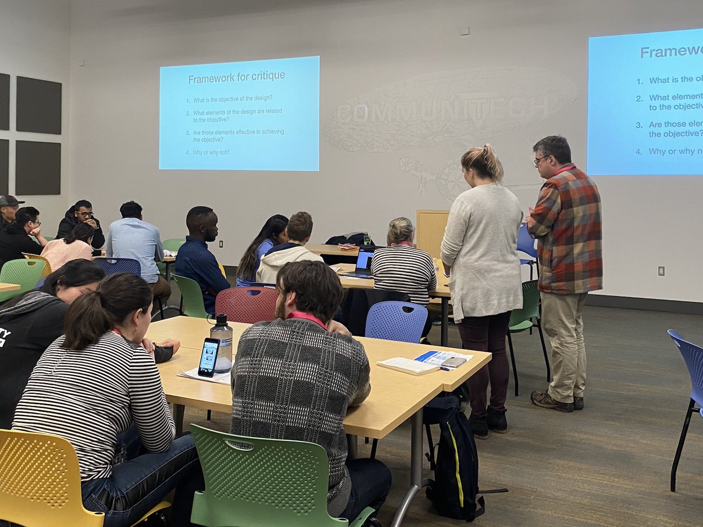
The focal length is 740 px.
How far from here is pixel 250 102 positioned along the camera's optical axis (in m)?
9.94

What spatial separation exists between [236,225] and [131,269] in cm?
435

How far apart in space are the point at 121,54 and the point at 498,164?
8.40m

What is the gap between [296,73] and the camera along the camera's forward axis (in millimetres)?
9629

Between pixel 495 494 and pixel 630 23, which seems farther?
pixel 630 23

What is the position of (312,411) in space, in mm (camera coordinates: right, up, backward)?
(-112, -423, -2126)

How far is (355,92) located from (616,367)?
5.02 metres

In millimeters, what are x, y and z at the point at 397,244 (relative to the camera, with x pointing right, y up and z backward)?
(288, 119, -4694)

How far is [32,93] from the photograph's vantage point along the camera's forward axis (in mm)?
10688

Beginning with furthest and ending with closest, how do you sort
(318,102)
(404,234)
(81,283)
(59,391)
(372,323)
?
(318,102), (404,234), (372,323), (81,283), (59,391)

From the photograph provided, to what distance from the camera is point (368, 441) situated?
3978 millimetres

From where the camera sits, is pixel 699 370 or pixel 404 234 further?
pixel 404 234

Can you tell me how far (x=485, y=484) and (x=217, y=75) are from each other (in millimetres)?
7970

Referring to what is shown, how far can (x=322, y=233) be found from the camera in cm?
964

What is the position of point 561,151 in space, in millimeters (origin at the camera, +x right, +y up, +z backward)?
(1249, 670, -4431)

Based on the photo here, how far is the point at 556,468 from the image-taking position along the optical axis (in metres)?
3.65

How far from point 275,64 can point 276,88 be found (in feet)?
1.01

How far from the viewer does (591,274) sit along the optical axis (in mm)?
4340

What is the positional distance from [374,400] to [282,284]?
535 mm

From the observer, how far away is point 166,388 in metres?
2.64

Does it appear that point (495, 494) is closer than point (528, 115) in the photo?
Yes

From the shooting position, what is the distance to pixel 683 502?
3.27 m

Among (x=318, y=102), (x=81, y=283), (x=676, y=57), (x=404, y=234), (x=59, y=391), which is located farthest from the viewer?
(x=318, y=102)
